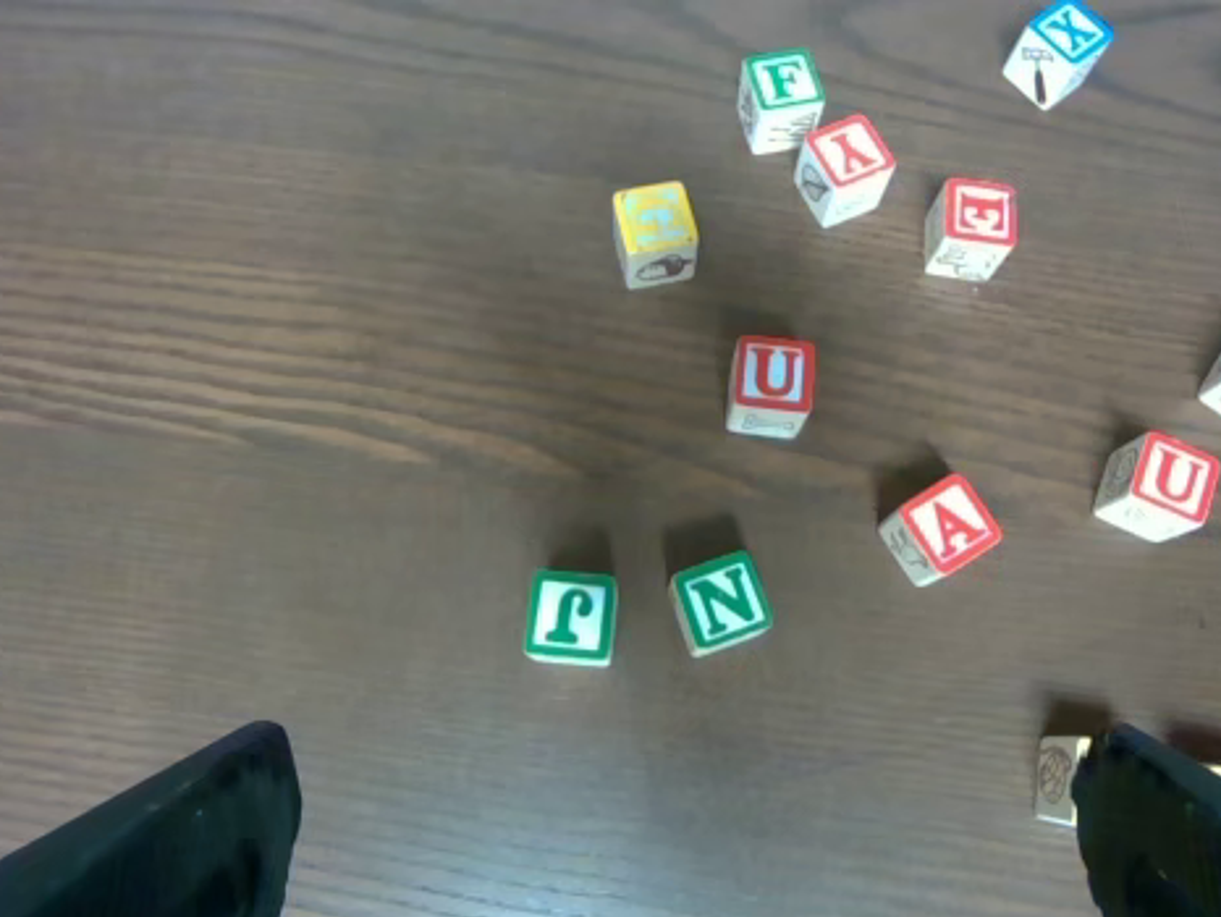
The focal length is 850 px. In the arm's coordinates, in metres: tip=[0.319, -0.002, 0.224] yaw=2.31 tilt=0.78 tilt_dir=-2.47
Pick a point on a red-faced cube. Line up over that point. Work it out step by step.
Red-faced cube: at (939, 533)
Going straight down, the gripper lands at: (634, 761)
Error right in the image ≈ 0.111 m
Error up in the image ≈ 0.082 m
Image right, in the arm's axes = (cos(yaw), sin(yaw)) = (cos(2.31), sin(2.31)) = (-0.674, 0.739)
Image up, in the arm's axes = (-sin(yaw), cos(yaw)) = (-0.739, -0.674)
Move = error right × image right + error up × image up = 0.111 × (-0.674, 0.739) + 0.082 × (-0.739, -0.674) = (-0.135, 0.027) m
New position = tip + move = (0.319, -0.002) + (-0.135, 0.027) = (0.184, 0.025) m
Distance to move = √((-0.135)² + 0.027²) = 0.138 m
Already lined up (within 0.02 m)? 0.138 ≥ 0.02, so no
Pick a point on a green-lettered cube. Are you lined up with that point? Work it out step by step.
Green-lettered cube: at (572, 603)
Going straight down, the gripper lands at: (634, 761)
Error right in the image ≈ -0.023 m
Error up in the image ≈ 0.053 m
Image right, in the arm's axes = (cos(yaw), sin(yaw)) = (cos(2.31), sin(2.31)) = (-0.674, 0.739)
Image up, in the arm's axes = (-sin(yaw), cos(yaw)) = (-0.739, -0.674)
Move = error right × image right + error up × image up = -0.023 × (-0.674, 0.739) + 0.053 × (-0.739, -0.674) = (-0.024, -0.053) m
New position = tip + move = (0.319, -0.002) + (-0.024, -0.053) = (0.295, -0.055) m
Distance to move = √((-0.024)² + (-0.053)²) = 0.058 m
Lined up (within 0.02 m)? 0.058 ≥ 0.02, so no
